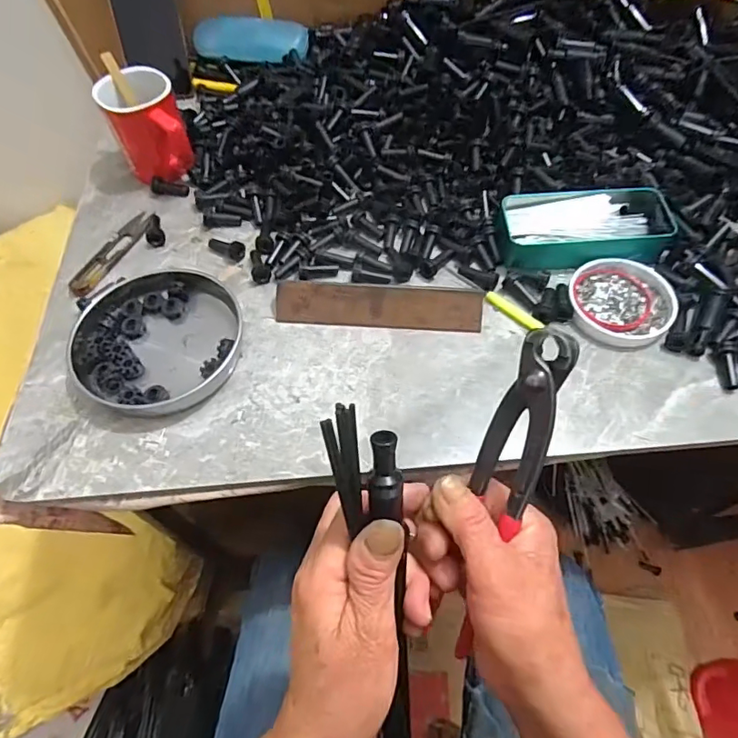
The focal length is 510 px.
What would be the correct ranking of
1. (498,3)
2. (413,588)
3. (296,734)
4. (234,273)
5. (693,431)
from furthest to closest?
1. (498,3)
2. (234,273)
3. (693,431)
4. (413,588)
5. (296,734)

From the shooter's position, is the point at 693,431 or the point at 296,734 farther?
the point at 693,431

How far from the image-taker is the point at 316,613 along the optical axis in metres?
0.242

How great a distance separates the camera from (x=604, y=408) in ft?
1.353

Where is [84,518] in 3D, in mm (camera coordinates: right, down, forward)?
(-291, 152, 517)

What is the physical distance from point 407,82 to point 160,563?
2.514 feet

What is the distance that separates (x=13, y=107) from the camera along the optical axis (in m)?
1.168

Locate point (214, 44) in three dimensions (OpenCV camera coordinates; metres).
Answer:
(-0.206, -0.435, 0.678)

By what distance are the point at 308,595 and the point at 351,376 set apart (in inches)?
8.38

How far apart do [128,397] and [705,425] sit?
46.3cm

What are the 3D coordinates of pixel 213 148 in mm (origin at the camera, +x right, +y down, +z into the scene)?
(-179, -254, 583)

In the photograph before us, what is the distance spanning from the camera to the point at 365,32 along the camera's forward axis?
0.612 meters

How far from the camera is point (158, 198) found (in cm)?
56.3

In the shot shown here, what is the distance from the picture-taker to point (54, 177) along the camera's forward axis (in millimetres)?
1286

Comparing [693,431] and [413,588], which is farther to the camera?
[693,431]

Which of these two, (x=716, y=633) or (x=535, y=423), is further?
(x=716, y=633)

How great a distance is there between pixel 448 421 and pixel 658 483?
2.920ft

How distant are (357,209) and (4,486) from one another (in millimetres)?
398

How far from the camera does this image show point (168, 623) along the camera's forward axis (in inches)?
31.95

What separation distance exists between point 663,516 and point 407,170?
3.081ft

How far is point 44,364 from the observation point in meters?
0.449

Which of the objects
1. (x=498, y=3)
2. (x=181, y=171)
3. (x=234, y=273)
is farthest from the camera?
(x=498, y=3)

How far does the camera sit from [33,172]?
125.4 centimetres
